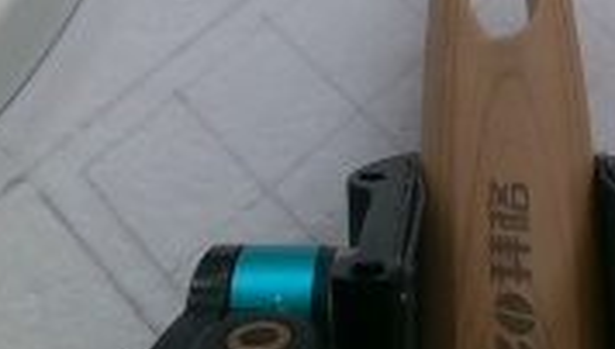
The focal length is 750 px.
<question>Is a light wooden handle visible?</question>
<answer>yes</answer>
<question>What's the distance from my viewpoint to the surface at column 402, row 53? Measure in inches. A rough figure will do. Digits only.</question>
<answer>5</answer>
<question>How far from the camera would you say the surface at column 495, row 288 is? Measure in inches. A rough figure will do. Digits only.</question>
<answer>3</answer>
